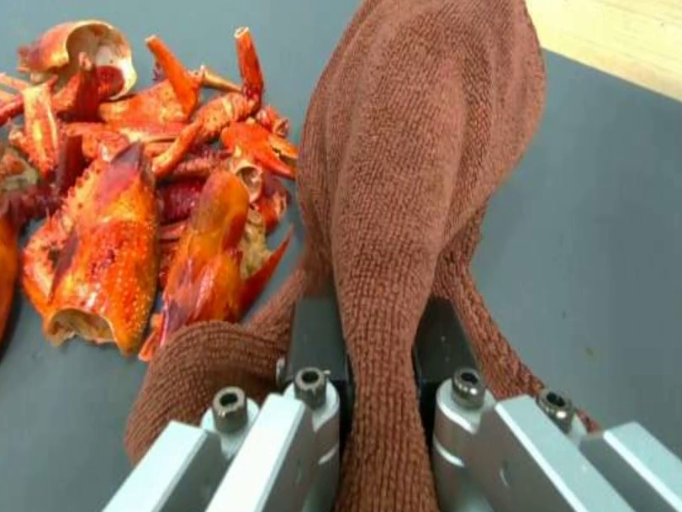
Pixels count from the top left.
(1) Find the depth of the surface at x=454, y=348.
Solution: 99 mm
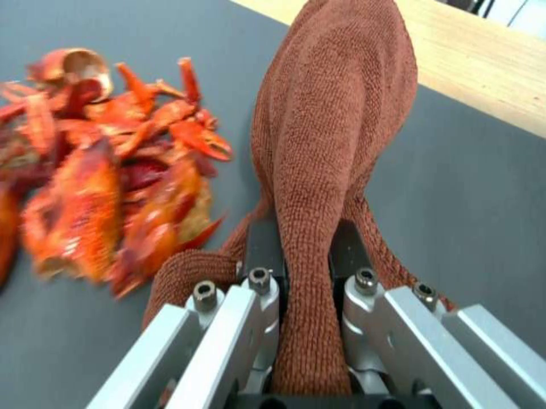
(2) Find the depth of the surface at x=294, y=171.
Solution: 103 mm
